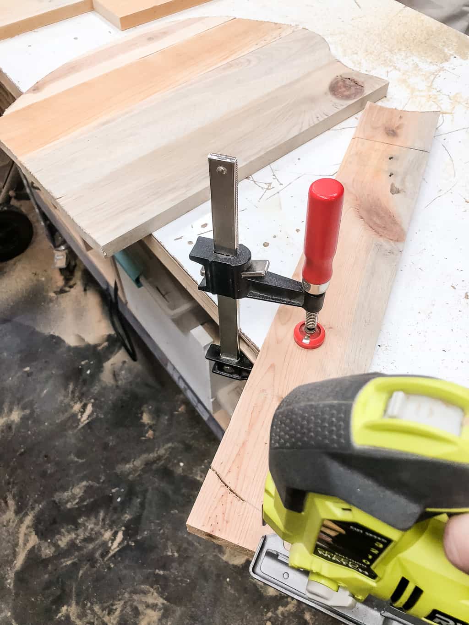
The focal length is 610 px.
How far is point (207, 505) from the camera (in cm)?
55.1
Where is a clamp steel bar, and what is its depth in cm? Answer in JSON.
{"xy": [225, 241], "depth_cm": 56.8}
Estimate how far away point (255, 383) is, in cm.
60.5
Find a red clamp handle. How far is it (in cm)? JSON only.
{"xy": [321, 229], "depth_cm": 53.2}
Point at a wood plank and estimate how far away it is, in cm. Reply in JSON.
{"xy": [340, 316], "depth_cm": 64.9}
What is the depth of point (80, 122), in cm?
80.7
